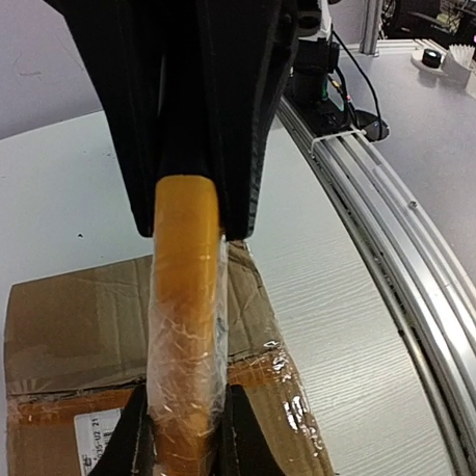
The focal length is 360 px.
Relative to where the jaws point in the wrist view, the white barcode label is 168 mm down.
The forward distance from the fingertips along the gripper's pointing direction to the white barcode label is 88 mm.
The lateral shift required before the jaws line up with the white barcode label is 77 mm left.
